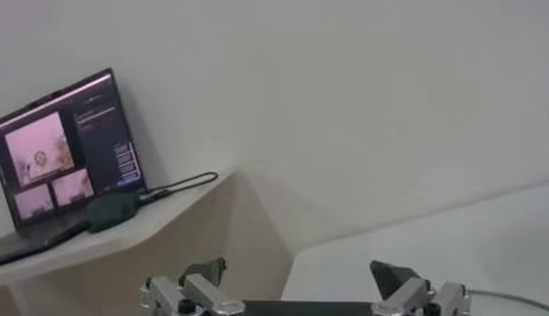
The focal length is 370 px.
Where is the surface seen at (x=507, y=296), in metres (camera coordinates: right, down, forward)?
(0.256, 0.151, 0.392)

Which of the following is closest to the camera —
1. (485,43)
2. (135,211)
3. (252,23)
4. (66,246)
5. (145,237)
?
(145,237)

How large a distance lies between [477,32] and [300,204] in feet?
1.377

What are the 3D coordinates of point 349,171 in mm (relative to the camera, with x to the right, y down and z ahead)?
(138, 26, 685)

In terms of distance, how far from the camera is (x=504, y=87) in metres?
0.599

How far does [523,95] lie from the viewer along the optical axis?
594 millimetres

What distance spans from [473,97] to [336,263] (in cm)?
35.8

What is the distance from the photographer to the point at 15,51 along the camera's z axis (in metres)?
0.804

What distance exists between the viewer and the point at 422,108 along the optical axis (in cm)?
63.5

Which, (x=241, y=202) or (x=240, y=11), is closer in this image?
(x=240, y=11)

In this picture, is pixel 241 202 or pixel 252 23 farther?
pixel 241 202

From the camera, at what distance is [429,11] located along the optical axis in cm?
60.5

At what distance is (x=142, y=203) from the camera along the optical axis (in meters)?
0.587

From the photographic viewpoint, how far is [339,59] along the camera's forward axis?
25.70 inches

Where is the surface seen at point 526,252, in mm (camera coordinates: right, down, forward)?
(320, 119, 454)

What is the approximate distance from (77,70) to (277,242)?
0.540 m

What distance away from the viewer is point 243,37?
685 millimetres

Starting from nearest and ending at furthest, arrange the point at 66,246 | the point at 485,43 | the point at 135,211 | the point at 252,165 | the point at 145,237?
the point at 145,237
the point at 66,246
the point at 135,211
the point at 485,43
the point at 252,165

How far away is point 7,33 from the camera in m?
0.800

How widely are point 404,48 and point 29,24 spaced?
2.431 feet

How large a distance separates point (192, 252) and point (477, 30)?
675mm

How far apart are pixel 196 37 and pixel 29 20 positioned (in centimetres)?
36.7

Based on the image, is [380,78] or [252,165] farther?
[252,165]
